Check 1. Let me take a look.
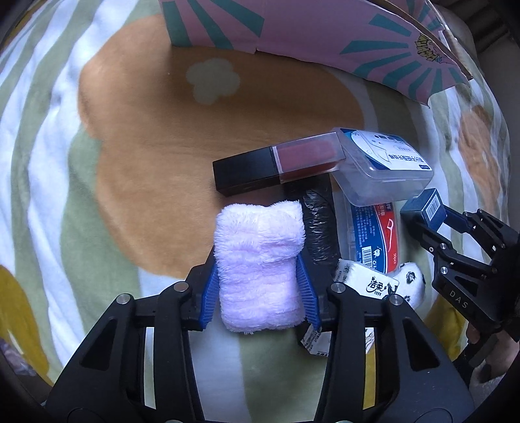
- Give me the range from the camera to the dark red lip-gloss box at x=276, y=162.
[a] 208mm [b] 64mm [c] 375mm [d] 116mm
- d
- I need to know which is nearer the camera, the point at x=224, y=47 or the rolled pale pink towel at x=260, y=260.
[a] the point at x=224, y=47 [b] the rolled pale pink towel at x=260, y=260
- b
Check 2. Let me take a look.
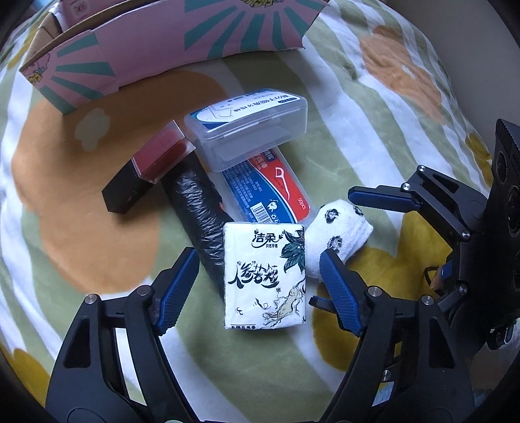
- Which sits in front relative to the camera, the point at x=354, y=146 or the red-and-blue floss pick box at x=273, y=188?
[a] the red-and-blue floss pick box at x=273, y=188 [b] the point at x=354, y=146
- a
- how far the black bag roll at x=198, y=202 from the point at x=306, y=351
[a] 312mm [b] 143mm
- b
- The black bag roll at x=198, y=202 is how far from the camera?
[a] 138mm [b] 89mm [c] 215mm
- a
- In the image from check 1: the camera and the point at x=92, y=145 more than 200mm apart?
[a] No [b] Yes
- a
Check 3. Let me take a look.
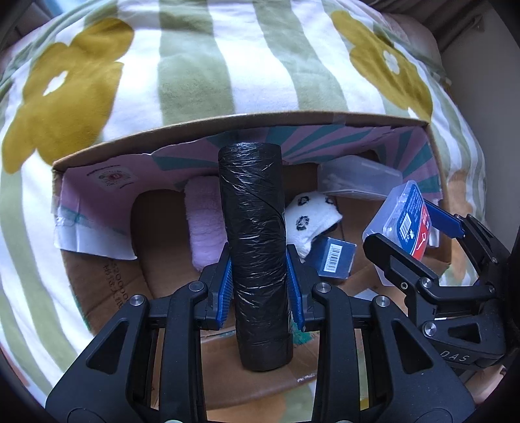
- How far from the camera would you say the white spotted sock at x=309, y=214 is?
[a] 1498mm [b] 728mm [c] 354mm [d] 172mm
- d
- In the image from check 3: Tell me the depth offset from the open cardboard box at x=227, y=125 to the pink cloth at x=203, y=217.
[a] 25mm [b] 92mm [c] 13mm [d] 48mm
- d
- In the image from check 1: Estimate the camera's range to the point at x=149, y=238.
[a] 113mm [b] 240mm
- a
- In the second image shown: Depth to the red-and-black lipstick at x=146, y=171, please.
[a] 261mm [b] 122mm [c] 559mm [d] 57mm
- b
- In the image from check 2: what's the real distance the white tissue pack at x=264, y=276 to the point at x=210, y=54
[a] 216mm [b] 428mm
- a
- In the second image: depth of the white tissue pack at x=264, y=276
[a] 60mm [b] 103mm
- b
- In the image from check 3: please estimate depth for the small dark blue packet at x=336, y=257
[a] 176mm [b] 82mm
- a
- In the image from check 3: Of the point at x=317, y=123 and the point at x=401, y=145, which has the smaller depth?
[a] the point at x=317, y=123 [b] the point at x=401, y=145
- a
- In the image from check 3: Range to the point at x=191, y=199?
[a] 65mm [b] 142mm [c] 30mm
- b
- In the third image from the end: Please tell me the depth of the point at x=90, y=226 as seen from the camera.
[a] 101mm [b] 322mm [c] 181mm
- a
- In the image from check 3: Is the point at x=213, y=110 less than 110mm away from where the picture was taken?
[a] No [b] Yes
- a
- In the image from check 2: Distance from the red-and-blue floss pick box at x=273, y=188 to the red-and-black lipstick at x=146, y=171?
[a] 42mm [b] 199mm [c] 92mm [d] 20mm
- c
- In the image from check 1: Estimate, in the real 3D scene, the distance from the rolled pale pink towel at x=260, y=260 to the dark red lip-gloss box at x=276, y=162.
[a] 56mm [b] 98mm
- a
